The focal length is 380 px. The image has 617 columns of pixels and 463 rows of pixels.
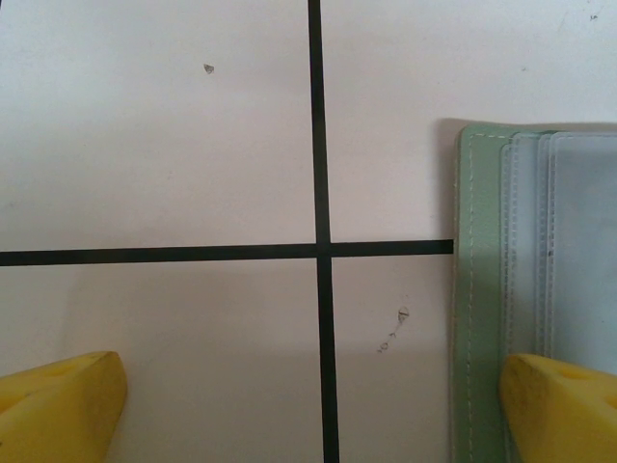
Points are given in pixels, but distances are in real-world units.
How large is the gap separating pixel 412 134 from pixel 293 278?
54 millimetres

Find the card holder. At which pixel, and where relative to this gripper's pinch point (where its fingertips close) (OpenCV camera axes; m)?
(479, 288), offset (0.044, -0.020, 0.007)

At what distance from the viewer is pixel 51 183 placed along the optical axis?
10.7 centimetres

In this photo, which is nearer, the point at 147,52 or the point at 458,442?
the point at 458,442

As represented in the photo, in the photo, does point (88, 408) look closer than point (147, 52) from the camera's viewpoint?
Yes

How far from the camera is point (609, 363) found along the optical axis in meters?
0.098

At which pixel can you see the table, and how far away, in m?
[153, 146], 0.109 m

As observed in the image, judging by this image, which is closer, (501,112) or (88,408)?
(88,408)

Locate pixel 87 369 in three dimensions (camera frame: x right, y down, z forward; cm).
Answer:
(-4.6, 2.9, 8.0)

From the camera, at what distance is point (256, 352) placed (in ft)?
0.323

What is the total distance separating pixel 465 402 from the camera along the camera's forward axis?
9.6 centimetres

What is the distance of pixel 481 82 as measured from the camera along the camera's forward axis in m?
0.114

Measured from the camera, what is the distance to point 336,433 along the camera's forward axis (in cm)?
9.5

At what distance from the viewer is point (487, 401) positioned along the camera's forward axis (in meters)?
0.095

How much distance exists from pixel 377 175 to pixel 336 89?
29 mm

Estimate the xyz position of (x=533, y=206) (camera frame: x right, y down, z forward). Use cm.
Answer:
(6.3, -0.7, 10.5)

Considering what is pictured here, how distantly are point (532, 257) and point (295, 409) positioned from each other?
0.245ft

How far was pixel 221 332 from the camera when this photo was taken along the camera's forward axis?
3.91 inches

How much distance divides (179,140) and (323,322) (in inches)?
2.57
